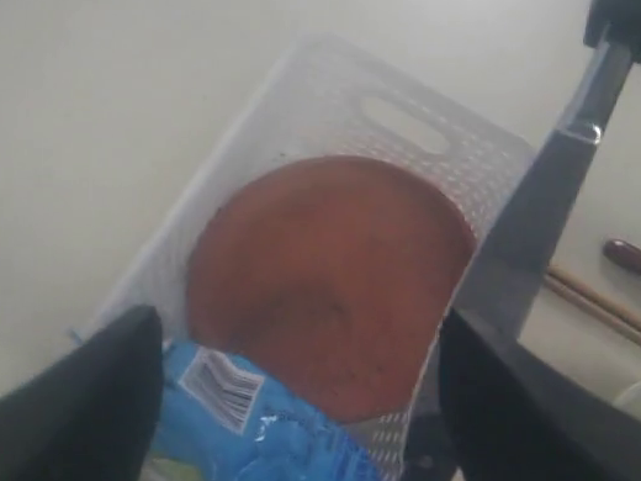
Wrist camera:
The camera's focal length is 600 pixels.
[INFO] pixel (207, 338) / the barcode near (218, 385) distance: 9.1 cm
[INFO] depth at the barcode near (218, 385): 21.7 cm
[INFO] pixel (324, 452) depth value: 20.8 cm
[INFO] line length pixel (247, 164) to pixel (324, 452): 20.6 cm
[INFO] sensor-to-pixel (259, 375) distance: 23.6 cm
